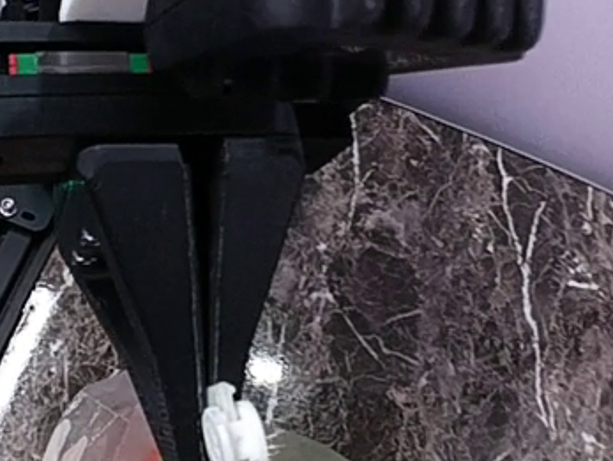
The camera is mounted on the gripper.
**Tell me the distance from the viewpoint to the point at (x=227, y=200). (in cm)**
about 12.0 cm

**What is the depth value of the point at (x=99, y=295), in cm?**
about 14.7 cm

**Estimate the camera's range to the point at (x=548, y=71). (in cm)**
about 57.7 cm

